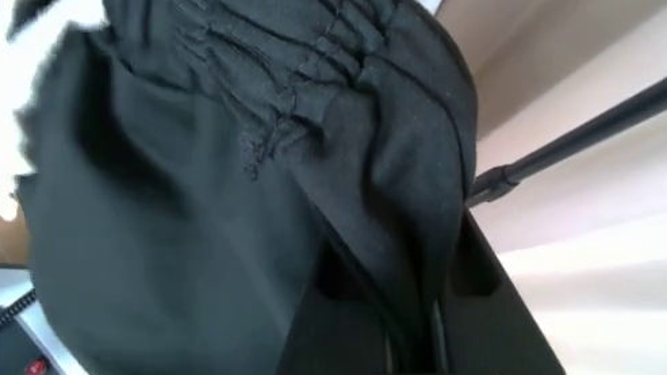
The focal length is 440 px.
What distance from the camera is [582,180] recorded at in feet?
2.177

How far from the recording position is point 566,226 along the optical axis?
2.357 feet

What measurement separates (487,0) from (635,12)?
19.4 centimetres

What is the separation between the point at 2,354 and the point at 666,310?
1089 mm

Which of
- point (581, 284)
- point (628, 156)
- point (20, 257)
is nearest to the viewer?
point (628, 156)

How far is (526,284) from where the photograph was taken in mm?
944

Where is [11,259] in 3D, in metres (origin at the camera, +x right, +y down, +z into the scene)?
(-0.718, 0.160, 1.001)

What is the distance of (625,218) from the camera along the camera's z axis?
1.984 ft

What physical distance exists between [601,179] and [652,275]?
0.564 ft

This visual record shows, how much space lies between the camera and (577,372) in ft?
3.409

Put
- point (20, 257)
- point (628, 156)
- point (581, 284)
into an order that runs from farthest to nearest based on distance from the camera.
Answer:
point (20, 257), point (581, 284), point (628, 156)

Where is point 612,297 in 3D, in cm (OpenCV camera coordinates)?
(49.3, 19.4, 74.3)

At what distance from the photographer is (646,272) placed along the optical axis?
2.118 ft

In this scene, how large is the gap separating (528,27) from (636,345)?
0.628 metres

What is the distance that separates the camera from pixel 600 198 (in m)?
0.633

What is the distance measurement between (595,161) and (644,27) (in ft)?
0.879

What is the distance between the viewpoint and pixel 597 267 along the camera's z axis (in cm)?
72.5

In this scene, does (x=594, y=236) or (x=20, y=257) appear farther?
(x=20, y=257)

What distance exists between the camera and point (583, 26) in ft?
1.594

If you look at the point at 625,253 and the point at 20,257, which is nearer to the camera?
the point at 625,253

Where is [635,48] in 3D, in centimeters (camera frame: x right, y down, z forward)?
(31.3, -14.5, 42.9)

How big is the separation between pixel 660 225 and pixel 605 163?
0.111 m
